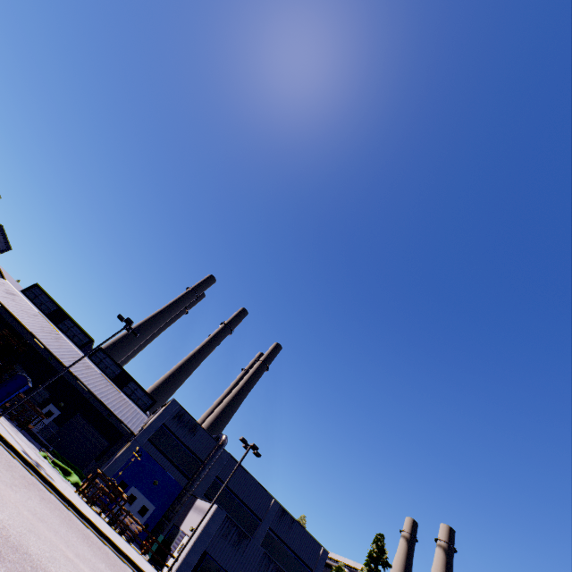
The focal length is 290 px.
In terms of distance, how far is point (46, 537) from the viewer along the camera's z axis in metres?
9.21

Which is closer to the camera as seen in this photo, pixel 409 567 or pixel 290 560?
pixel 290 560

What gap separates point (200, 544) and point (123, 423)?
14.3 m

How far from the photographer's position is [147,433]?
94.8 ft

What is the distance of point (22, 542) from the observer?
7539mm

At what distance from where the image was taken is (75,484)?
22625 mm

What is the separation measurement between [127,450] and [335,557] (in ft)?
163

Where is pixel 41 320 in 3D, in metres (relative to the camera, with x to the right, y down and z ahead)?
(-28.63, 4.03, 33.50)

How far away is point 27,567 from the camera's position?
6.64m

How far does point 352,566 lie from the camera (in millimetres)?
49469

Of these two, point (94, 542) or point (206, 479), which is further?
point (206, 479)

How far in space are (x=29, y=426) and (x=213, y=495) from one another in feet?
61.2

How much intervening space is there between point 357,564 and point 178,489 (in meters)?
41.5

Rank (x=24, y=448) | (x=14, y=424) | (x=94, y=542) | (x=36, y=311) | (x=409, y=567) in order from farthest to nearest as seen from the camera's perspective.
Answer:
(x=409, y=567), (x=36, y=311), (x=14, y=424), (x=24, y=448), (x=94, y=542)

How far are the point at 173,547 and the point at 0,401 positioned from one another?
793 inches

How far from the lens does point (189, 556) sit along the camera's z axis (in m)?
20.4

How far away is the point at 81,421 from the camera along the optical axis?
107 ft

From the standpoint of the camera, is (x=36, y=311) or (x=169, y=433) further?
(x=36, y=311)

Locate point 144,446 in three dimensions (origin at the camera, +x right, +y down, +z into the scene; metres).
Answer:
(-14.10, 15.97, 28.47)

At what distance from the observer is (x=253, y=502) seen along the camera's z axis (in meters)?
31.1

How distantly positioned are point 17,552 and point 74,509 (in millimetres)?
11604

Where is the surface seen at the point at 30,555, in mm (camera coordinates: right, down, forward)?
(-6524, 6890, 7312)

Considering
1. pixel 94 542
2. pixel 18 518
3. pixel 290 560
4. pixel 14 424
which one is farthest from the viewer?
pixel 290 560
